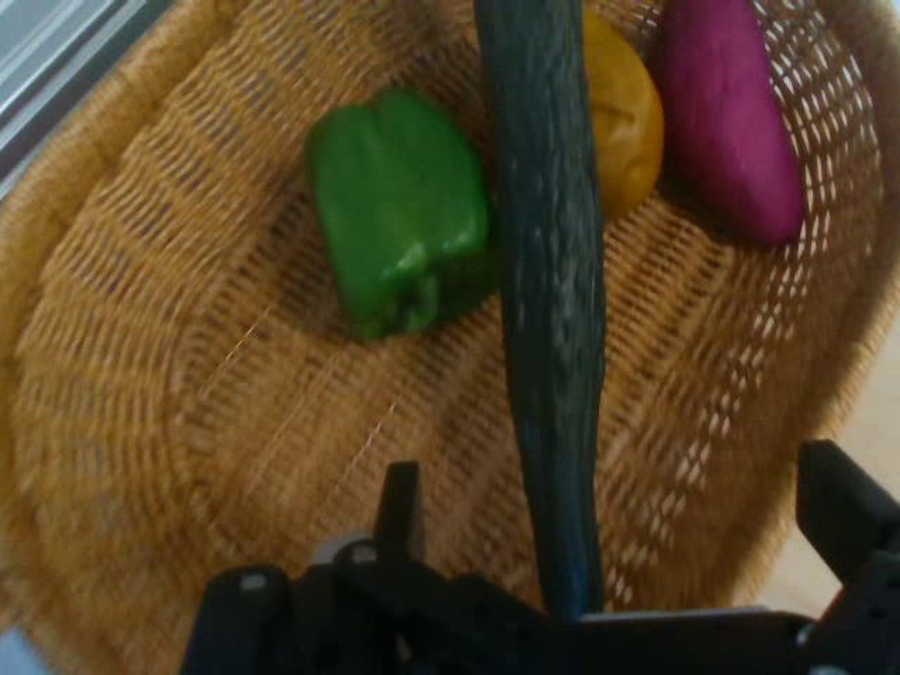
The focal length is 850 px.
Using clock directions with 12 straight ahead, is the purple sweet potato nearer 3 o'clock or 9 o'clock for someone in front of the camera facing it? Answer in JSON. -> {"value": "9 o'clock"}
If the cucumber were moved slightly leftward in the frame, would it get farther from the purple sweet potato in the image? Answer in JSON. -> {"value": "yes"}
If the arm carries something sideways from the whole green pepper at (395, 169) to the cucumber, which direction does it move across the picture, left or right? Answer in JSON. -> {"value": "right"}
